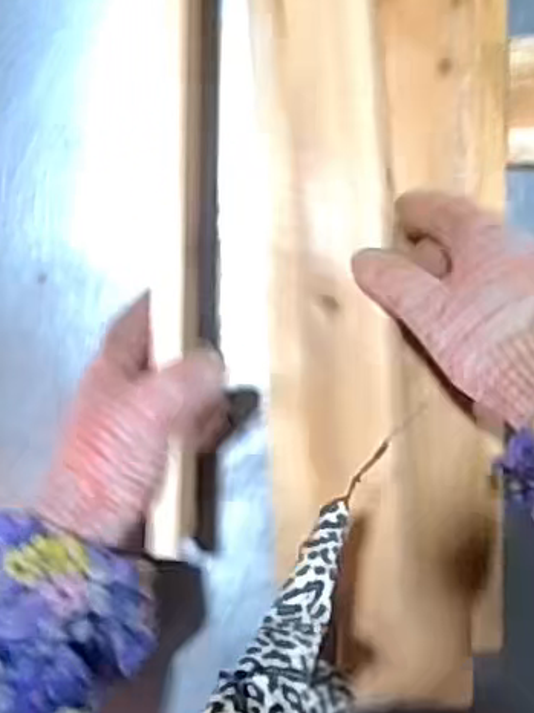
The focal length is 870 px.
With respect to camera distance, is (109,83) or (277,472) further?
(109,83)

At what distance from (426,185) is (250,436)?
202 mm

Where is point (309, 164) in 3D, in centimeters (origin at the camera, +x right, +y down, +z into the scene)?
(2.6, -11.5, 51.5)

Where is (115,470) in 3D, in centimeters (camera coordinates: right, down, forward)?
(-7.6, 5.6, 43.9)

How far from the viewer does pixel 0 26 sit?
1.926 feet

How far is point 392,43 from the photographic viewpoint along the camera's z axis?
53.9 centimetres

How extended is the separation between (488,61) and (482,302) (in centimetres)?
20.8

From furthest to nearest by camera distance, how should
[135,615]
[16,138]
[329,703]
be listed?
[16,138] → [135,615] → [329,703]

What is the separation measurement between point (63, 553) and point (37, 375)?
0.658ft

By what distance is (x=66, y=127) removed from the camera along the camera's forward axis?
59.1cm

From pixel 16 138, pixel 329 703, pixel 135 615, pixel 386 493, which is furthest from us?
pixel 16 138

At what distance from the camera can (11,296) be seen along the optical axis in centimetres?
58.9

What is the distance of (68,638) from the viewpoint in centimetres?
41.7

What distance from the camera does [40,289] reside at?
1.941 feet

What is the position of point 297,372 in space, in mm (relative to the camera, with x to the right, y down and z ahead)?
(18, 9, 517)

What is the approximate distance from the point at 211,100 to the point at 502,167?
20.2cm

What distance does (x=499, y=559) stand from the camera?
1.848ft

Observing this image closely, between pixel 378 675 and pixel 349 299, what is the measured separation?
0.232m

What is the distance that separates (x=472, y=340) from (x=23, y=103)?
0.352 meters

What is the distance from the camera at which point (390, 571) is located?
0.517 meters

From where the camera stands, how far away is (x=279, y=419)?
0.524 m

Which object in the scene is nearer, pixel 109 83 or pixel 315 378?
pixel 315 378

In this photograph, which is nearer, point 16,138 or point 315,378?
point 315,378
